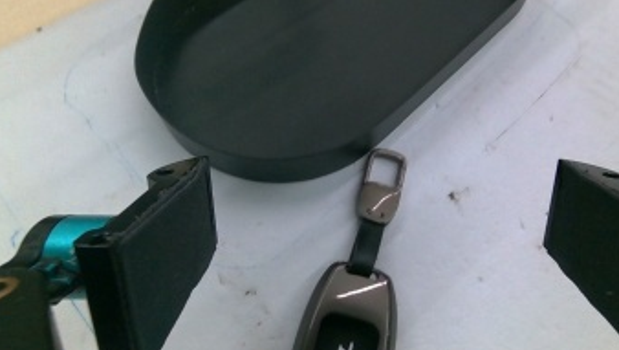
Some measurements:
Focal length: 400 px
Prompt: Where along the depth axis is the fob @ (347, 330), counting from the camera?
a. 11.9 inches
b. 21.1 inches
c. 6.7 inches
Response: c

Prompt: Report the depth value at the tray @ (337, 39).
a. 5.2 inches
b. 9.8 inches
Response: b

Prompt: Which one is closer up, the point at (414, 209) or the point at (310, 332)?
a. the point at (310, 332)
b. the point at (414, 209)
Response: a

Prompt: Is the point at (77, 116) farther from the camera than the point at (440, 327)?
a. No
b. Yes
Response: b

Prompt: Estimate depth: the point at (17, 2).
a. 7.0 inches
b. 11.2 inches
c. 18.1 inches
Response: b

